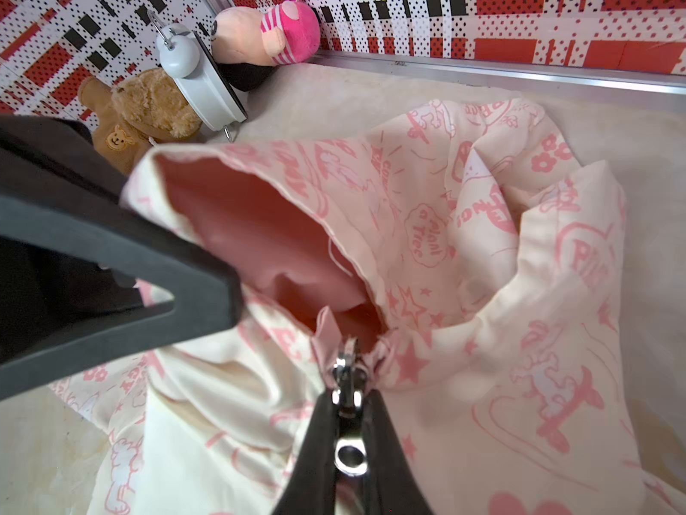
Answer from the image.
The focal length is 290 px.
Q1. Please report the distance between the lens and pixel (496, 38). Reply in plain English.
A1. 32.4 centimetres or so.

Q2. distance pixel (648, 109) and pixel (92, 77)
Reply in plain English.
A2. 69.3 centimetres or so.

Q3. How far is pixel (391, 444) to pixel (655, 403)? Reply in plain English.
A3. Somewhere around 17.2 centimetres.

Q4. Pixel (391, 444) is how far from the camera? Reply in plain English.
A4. Somewhere near 7.1 centimetres.

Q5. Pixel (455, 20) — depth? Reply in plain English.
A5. The depth is 34.0 centimetres.

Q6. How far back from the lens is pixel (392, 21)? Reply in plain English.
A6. Roughly 39.3 centimetres.

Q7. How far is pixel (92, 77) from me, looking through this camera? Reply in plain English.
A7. Around 45.6 centimetres.

